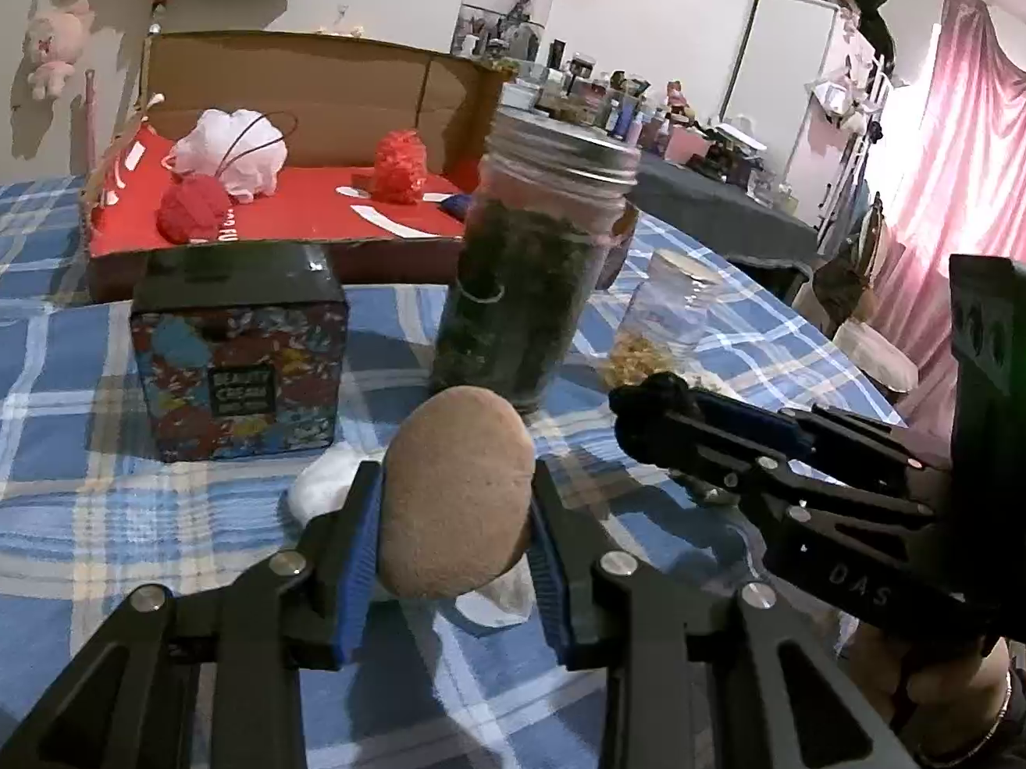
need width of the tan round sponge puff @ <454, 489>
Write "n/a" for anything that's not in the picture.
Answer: 3.4 centimeters.
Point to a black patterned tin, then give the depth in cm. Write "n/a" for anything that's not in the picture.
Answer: <240, 349>, 13.6 centimeters
